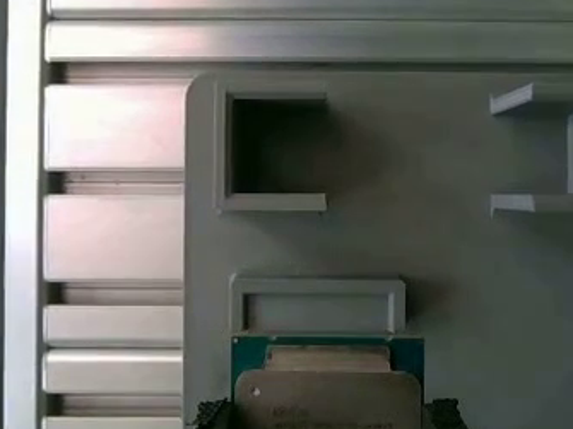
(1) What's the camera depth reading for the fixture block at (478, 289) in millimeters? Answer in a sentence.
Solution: The fixture block at (478, 289) has a depth from the camera of 240 mm.
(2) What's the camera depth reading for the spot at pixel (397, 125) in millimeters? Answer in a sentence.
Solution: The spot at pixel (397, 125) has a depth from the camera of 237 mm.
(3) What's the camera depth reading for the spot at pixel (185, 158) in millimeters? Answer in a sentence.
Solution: The spot at pixel (185, 158) has a depth from the camera of 238 mm.
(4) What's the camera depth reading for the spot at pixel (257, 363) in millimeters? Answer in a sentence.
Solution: The spot at pixel (257, 363) has a depth from the camera of 157 mm.
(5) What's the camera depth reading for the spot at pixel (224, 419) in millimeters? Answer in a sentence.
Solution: The spot at pixel (224, 419) has a depth from the camera of 152 mm.
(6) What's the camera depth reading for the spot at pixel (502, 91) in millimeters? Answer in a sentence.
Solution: The spot at pixel (502, 91) has a depth from the camera of 237 mm.
